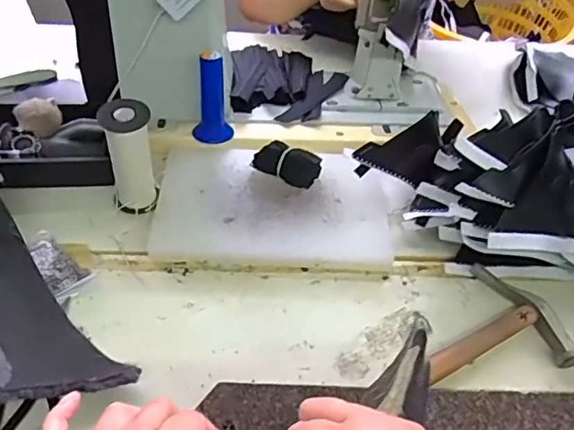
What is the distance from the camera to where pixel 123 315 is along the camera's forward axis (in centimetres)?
62.8

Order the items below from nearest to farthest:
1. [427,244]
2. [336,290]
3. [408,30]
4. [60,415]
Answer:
[60,415] → [336,290] → [427,244] → [408,30]

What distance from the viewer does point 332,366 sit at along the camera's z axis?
1.969ft

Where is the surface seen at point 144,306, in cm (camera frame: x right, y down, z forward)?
(-16.5, 10.7, 63.7)

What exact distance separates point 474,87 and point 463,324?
0.567m

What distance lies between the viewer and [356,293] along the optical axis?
2.164ft

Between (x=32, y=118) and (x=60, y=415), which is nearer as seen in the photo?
(x=60, y=415)

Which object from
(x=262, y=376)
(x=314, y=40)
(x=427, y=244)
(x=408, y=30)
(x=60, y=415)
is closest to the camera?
(x=60, y=415)

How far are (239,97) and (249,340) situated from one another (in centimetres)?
39.1

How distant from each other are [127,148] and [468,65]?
72.2 centimetres

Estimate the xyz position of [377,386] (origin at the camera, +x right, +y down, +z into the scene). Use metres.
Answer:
(0.058, 0.109, 0.355)

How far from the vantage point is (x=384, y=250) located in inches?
27.26

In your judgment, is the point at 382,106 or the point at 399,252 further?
the point at 382,106

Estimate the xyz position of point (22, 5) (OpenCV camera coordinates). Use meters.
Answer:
(-0.515, -0.409, 1.062)

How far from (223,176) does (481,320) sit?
14.67 inches

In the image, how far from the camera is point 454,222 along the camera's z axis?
68.5 cm

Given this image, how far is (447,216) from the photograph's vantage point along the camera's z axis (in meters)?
0.686

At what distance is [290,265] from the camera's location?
68.0cm

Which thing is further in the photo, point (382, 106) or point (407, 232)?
point (382, 106)

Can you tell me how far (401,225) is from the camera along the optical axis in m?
0.733

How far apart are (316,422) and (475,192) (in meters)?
0.367

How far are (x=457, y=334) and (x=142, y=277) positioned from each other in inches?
14.70

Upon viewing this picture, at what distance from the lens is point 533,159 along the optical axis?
60.4cm
